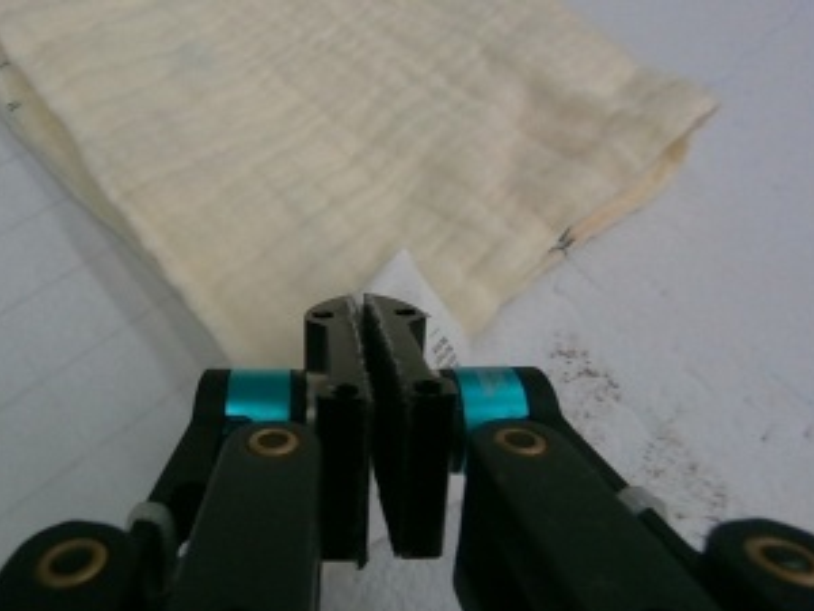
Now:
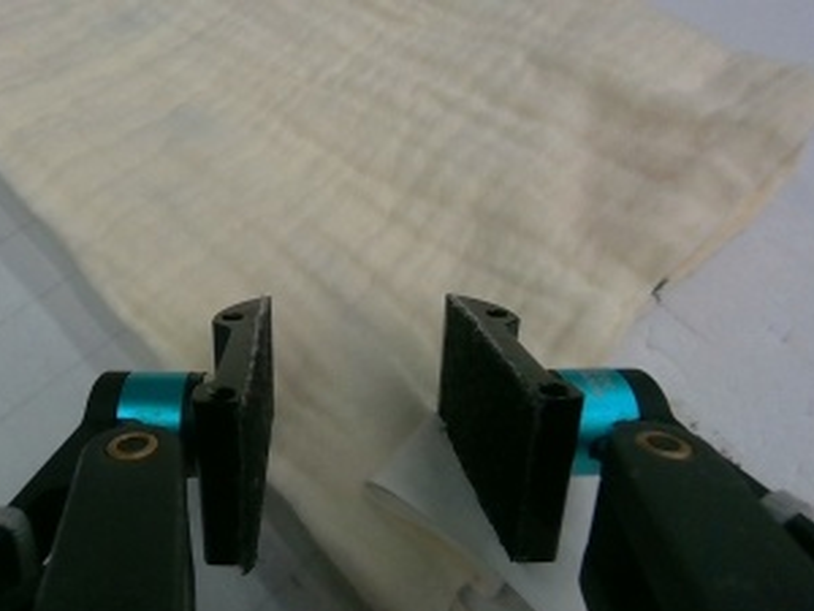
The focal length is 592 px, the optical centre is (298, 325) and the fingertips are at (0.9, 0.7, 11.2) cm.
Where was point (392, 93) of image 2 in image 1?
[368, 62]
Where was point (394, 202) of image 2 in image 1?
[358, 148]
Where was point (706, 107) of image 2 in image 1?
[613, 106]
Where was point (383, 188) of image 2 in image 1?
[350, 136]
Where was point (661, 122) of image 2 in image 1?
[578, 114]
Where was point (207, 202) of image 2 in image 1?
[199, 125]
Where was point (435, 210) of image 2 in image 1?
[391, 158]
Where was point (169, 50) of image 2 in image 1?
out of view
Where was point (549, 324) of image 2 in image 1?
[470, 253]
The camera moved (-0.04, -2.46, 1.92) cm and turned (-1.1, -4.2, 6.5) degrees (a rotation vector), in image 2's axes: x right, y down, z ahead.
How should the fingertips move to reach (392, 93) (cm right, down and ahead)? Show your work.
In image 1: (368, 62)
Lens distortion: small
Corrected for the turn = (368, 62) rotated by (1.1, 4.2, -6.5) degrees = (382, 37)
Disparity in y = 37 - 93 = -56 px
Pixels from centre = 37 - 325 = -288 px
Depth = (focal length × move down - pixels from centre × move ahead) / disparity = (592 × (-2.46) - (-288) × 1.92) / (-56) = (-1456.32 - (-552.96)) / (-56) = -903.36 / (-56) = 16.1 cm
Right of the camera = (x - centre x) × depth / focal length = (392 - 298) × 16.1 / 592 = 2.6 cm
Down from the camera = (y - centre y) × depth / focal length = (93 - 325) × 16.1 / 592 = -6.3 cm
From the fingertips = (right, down, depth) - fingertips = (2.6, -6.3, 16.1) - (0.9, 0.7, 11.2) = (1.7, -7.0, 4.9) cm
Is that point where the fingertips would close? no
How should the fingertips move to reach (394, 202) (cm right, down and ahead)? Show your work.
In image 1: (358, 148)
Lens distortion: small
Corrected for the turn = (358, 148) rotated by (1.1, 4.2, -6.5) degrees = (381, 126)
Disparity in y = 126 - 202 = -76 px
Pixels from centre = 126 - 325 = -199 px
Depth = (focal length × move down - pixels from centre × move ahead) / disparity = (592 × (-2.46) - (-199) × 1.92) / (-76) = (-1456.32 - (-382.08)) / (-76) = -1074.24 / (-76) = 14.1 cm
Right of the camera = (x - centre x) × depth / focal length = (394 - 298) × 14.1 / 592 = 2.3 cm
Down from the camera = (y - centre y) × depth / focal length = (202 - 325) × 14.1 / 592 = -2.9 cm
From the fingertips = (right, down, depth) - fingertips = (2.3, -2.9, 14.1) - (0.9, 0.7, 11.2) = (1.4, -3.6, 2.9) cm
Is that point where the fingertips would close? no
